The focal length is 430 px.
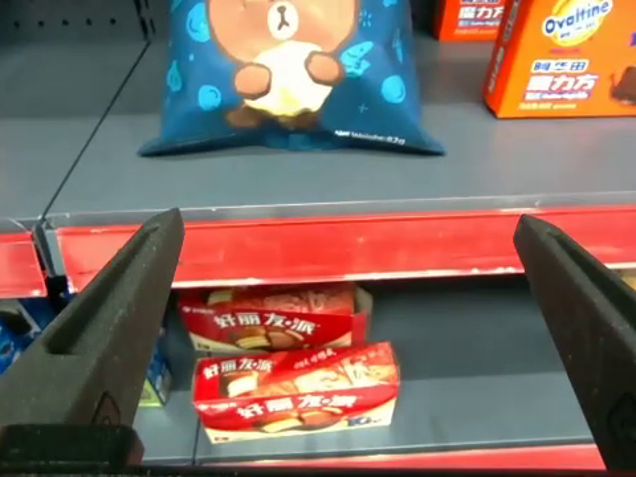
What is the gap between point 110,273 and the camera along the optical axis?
0.093m

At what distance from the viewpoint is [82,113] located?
0.352 m

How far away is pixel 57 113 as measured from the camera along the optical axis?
35.2 cm

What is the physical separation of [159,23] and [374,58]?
1.028ft

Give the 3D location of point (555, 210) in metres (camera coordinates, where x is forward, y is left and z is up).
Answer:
(0.258, -0.143, 0.017)

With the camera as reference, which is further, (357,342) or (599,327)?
(357,342)

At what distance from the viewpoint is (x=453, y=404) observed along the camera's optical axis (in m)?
0.603

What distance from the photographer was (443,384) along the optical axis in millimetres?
620

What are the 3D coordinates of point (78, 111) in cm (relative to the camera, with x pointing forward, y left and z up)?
(35.3, 19.5, 10.3)

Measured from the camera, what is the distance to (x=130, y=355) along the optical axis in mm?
88

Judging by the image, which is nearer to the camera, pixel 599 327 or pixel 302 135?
pixel 599 327

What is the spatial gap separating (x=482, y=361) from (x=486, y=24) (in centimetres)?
45.7

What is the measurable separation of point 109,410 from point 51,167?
0.277 metres

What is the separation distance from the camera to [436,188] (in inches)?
10.50

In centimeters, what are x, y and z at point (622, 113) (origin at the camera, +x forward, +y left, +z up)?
(32.5, -23.1, 9.5)

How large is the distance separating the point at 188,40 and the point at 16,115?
0.637 feet

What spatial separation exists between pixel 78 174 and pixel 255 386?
316 mm

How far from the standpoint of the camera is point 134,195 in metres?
0.272

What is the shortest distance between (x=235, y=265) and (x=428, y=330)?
480 millimetres

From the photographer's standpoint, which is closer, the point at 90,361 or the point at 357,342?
the point at 90,361

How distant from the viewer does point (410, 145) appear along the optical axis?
0.287 metres

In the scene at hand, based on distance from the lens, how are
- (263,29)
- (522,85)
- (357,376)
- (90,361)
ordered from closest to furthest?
(90,361) < (263,29) < (522,85) < (357,376)

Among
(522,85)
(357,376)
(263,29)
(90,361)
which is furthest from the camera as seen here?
(357,376)
